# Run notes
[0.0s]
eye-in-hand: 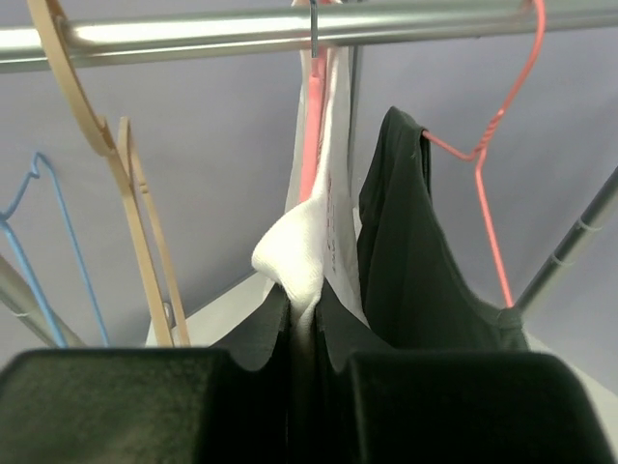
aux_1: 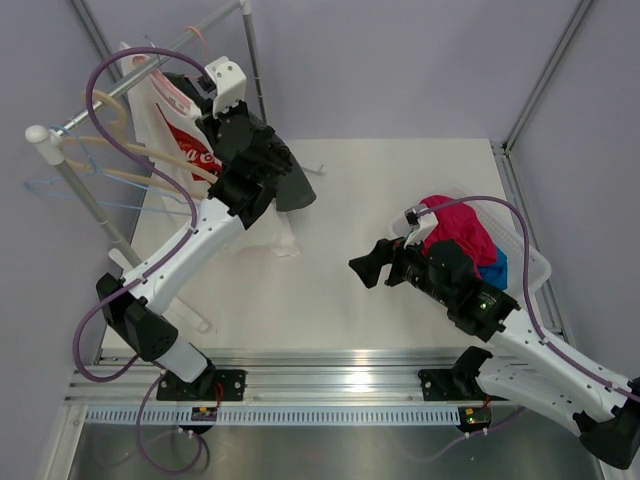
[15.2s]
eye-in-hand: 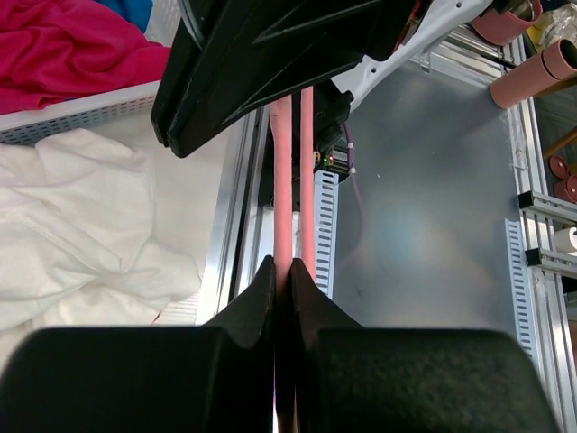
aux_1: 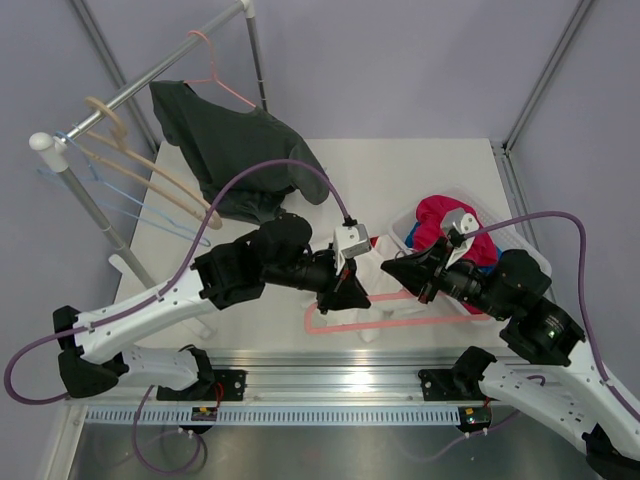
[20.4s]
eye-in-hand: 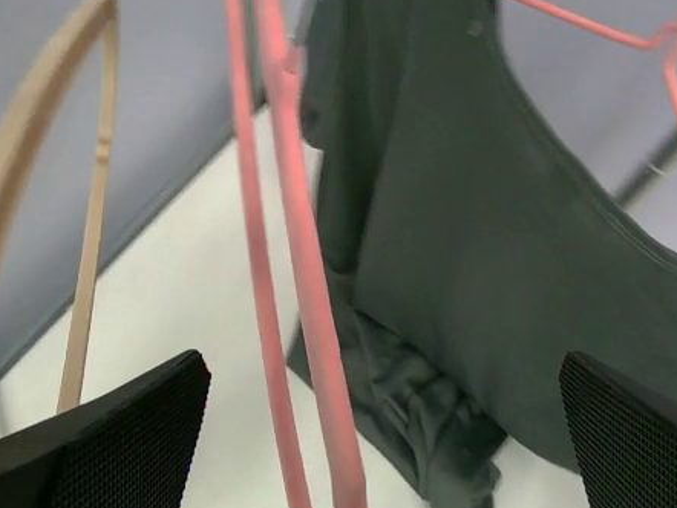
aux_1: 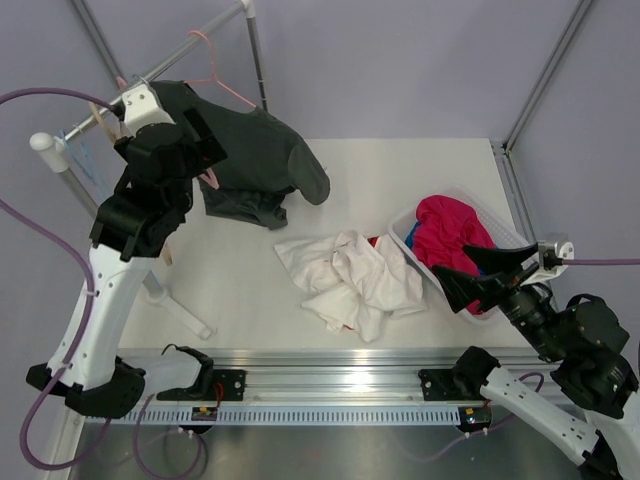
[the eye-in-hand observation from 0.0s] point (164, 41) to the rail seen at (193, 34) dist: 14mm.
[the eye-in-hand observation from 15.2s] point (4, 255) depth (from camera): 262mm.
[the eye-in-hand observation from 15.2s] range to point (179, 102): 95mm.
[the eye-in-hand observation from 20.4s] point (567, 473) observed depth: 568mm.
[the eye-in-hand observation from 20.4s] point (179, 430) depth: 132mm.
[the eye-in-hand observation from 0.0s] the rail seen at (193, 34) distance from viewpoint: 175mm.
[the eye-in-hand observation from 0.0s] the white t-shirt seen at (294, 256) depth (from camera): 117mm.
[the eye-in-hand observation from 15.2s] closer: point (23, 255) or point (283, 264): Point (283, 264).
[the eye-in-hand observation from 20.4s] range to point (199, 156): 718mm.
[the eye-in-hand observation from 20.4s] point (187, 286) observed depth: 627mm.
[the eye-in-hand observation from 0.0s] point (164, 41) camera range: 174mm.
